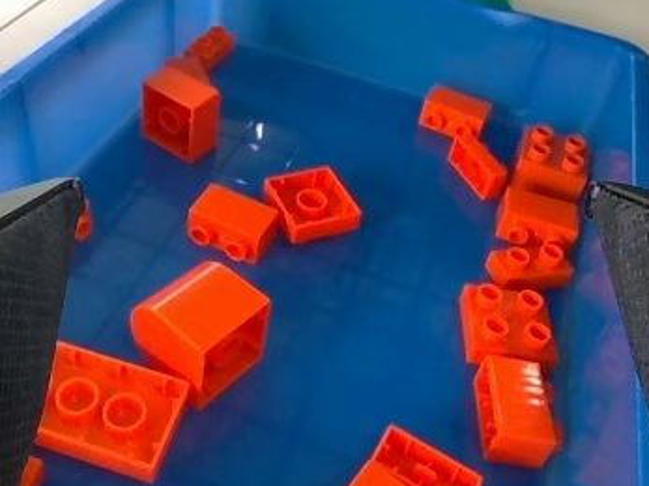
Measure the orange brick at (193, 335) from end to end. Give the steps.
True size: about 3.6 cm
Edges: (161, 365), (250, 286)
Size in pixels = sqrt((250 - 161)^2 + (365 - 286)^2) = 119 px
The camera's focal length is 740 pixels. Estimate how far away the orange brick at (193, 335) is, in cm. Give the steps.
Depth = focal length * true size / size in pixels = 740 * 3.6 / 119 = 22.4 cm
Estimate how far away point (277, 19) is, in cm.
38.3
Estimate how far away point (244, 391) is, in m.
0.23
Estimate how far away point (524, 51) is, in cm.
35.0
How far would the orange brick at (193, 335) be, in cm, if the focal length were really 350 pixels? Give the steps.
Depth = focal length * true size / size in pixels = 350 * 3.6 / 119 = 10.6 cm
